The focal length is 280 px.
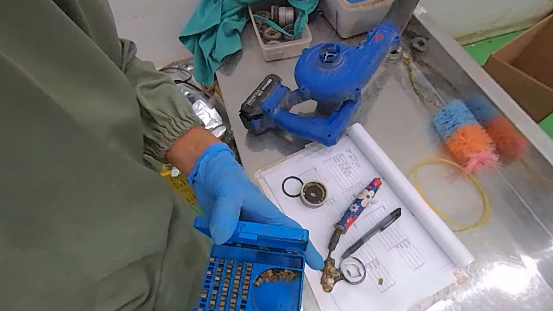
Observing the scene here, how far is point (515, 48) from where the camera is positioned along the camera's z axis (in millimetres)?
1001

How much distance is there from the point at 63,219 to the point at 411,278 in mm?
470

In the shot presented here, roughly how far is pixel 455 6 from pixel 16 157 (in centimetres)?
127.0

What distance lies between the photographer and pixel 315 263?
0.993 feet

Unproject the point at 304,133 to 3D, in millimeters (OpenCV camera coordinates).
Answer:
(54, -41, 524)

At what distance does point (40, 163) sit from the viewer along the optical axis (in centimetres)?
19.7

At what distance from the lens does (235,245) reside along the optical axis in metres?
0.31

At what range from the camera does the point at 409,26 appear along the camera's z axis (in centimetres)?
68.8

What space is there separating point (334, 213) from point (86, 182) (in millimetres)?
388

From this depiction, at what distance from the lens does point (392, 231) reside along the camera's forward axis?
18.96 inches

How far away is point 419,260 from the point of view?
45.9 centimetres

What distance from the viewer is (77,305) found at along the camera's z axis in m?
0.27

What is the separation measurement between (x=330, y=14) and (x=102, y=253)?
0.75 m

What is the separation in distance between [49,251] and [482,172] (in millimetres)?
645

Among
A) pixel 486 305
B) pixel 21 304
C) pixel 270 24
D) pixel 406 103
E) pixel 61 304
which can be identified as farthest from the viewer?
pixel 270 24

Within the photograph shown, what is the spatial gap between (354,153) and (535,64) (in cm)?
97.6

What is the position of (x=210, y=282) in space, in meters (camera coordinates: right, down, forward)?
(-0.069, 0.133, 0.291)

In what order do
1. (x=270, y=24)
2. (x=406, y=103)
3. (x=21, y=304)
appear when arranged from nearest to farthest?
(x=21, y=304) < (x=406, y=103) < (x=270, y=24)

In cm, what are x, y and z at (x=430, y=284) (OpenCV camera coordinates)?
(24.3, 20.4, 44.1)

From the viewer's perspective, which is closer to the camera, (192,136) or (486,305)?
(192,136)

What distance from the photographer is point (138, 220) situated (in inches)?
11.99

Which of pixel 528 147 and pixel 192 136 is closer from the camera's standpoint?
pixel 192 136

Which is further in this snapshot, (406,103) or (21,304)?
(406,103)
